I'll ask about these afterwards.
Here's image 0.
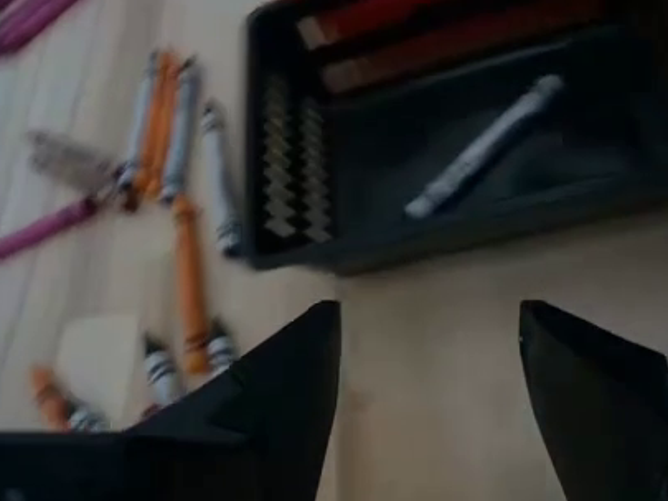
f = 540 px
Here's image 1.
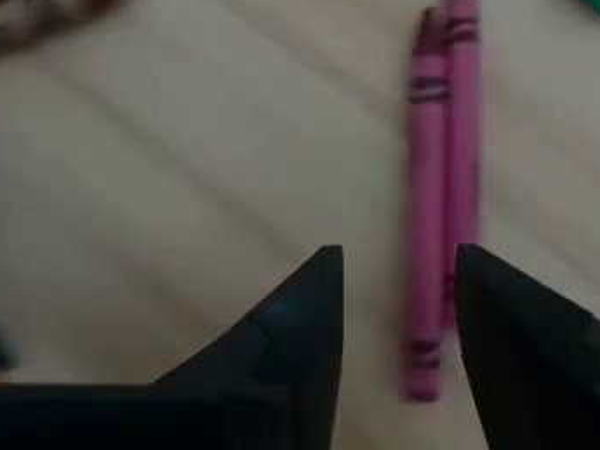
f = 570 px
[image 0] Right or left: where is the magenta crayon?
left
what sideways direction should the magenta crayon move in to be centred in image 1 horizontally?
left
